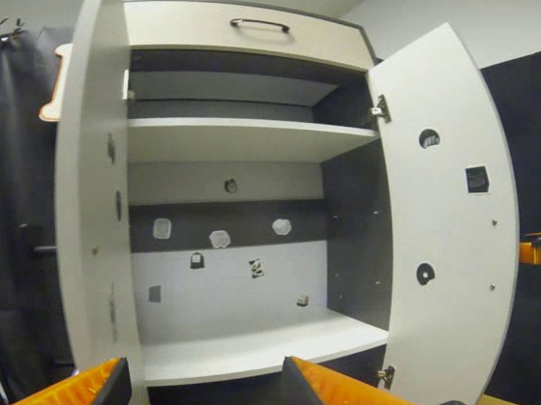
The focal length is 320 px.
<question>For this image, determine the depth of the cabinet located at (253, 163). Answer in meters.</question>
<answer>About 0.762 meters from the camera.</answer>
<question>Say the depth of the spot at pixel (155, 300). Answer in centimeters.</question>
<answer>It's about 61.2 centimeters away.</answer>
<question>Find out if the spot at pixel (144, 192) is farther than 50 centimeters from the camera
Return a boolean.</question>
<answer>true</answer>
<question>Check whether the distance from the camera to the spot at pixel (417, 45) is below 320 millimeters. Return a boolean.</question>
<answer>false</answer>
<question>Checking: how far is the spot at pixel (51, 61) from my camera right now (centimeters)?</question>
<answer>I'd say 63.8 centimeters.</answer>
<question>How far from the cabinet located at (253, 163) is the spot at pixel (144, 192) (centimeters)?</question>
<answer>The distance is about 27.6 centimeters.</answer>
